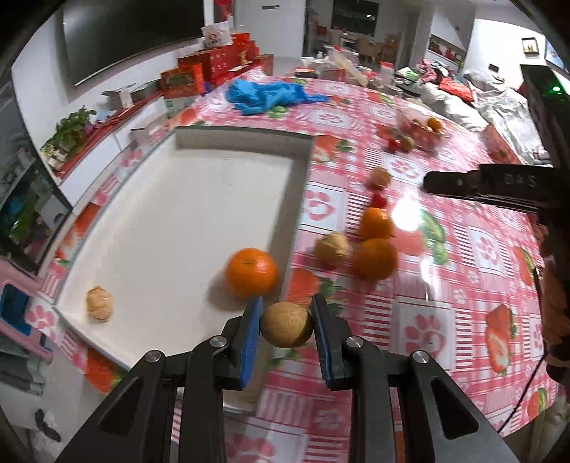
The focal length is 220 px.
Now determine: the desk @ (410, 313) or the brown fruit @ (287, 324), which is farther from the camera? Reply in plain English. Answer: The desk is the more distant one.
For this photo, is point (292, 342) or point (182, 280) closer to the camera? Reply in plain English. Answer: Point (292, 342), by the look of it.
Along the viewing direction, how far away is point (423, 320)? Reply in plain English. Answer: It's about 16.3 centimetres away.
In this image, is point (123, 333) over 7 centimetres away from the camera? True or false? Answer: true
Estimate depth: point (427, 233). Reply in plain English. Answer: Somewhere near 21.8 centimetres.
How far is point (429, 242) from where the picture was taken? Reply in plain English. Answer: Its depth is about 21.1 centimetres.
